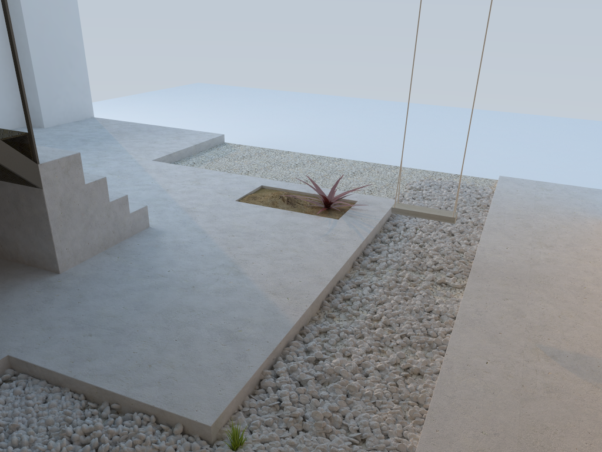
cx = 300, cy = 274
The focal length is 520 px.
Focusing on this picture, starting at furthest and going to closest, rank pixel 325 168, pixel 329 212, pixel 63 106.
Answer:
pixel 63 106 → pixel 325 168 → pixel 329 212

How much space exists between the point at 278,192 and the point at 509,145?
7542 mm

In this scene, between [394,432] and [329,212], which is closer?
[394,432]

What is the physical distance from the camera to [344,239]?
4097mm

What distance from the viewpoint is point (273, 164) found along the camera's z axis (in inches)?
252

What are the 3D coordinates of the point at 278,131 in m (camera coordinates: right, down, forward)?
(-0.47, -3.08, 11.15)

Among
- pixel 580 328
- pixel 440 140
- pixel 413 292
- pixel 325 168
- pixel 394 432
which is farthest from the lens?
pixel 440 140

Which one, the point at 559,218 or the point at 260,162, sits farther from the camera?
the point at 260,162

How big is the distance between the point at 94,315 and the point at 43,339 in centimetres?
31

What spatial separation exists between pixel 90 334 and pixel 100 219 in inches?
45.0

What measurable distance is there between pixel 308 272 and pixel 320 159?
344 cm

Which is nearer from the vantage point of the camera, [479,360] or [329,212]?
[479,360]

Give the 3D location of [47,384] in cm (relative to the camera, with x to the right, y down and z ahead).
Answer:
(-125, 54, 256)

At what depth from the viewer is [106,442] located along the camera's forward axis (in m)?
2.20

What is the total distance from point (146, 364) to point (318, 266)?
1472 millimetres

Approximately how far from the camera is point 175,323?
2932 mm

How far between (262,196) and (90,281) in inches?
79.9

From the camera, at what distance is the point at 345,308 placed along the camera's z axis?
11.1ft

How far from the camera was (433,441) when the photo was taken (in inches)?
89.5

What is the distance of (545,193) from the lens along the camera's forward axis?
218 inches

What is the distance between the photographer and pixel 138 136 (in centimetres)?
703

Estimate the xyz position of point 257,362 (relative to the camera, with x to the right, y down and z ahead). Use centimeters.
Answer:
(-22, 44, 264)

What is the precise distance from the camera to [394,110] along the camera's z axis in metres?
14.0
